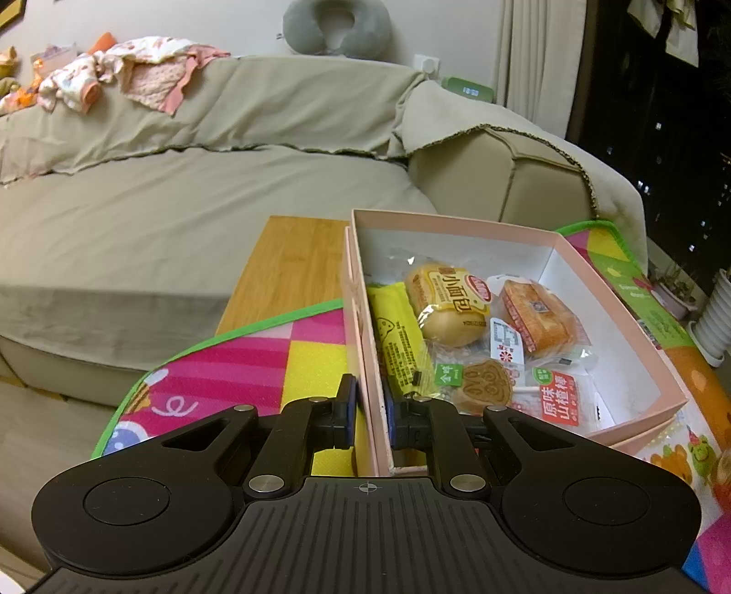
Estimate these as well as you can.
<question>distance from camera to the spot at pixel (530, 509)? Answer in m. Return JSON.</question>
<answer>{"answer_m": 0.049}</answer>
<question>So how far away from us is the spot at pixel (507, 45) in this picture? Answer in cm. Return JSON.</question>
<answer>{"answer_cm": 70.5}</answer>
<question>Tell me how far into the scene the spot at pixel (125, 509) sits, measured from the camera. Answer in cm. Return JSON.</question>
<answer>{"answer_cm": 4.3}</answer>
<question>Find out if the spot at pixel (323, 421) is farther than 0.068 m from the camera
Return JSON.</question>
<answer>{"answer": true}</answer>
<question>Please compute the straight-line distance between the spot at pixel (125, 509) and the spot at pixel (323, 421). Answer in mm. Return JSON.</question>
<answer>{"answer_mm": 62}</answer>
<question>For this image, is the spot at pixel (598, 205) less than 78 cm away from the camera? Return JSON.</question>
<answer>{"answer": true}</answer>
